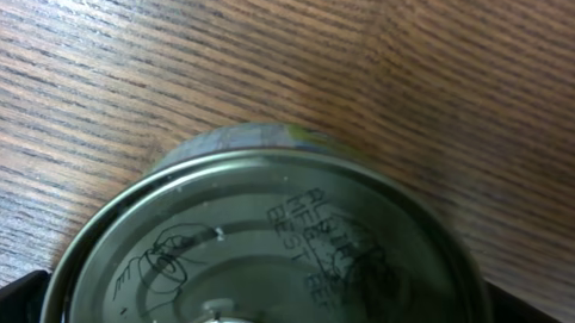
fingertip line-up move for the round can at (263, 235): right by 0 centimeters, up by 3 centimeters
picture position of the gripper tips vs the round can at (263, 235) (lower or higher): lower
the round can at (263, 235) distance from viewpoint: 7 centimeters
